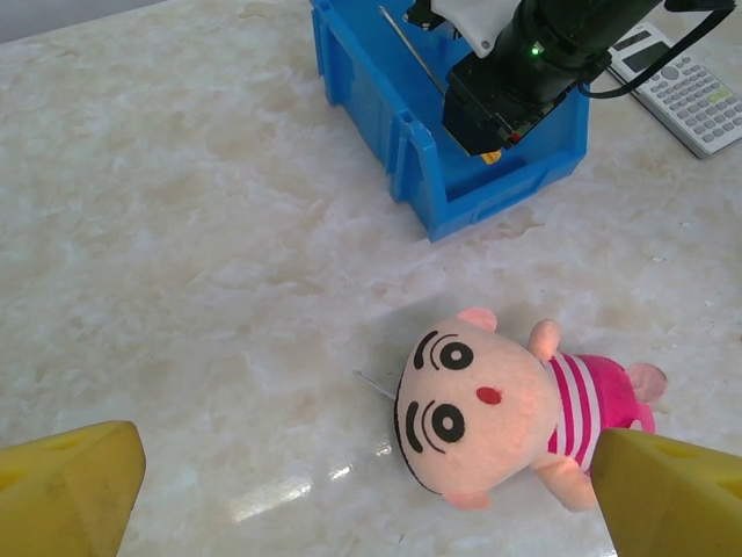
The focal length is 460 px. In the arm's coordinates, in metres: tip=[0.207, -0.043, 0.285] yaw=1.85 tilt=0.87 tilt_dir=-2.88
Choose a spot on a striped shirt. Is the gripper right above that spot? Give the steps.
Striped shirt: at (575, 406)
Spot straight below the gripper: (359, 472)
Gap right in the image ≈ 0.140 m
Gap up in the image ≈ 0.039 m
Image right, in the arm's axes = (cos(yaw), sin(yaw)) = (cos(1.85), sin(1.85)) = (-0.276, 0.961)
Image up, in the arm's axes = (-sin(yaw), cos(yaw)) = (-0.961, -0.276)
Move = gap right * image right + gap up * image up = 0.140 * (-0.276, 0.961) + 0.039 * (-0.961, -0.276) = (-0.076, 0.124) m
Target = tip + move = (0.207, -0.043) + (-0.076, 0.124) = (0.131, 0.081) m
Length of the move = sqrt((-0.076)^2 + 0.124^2) = 0.145 m
Lined up (within 0.02 m)? 0.145 >= 0.02, so no
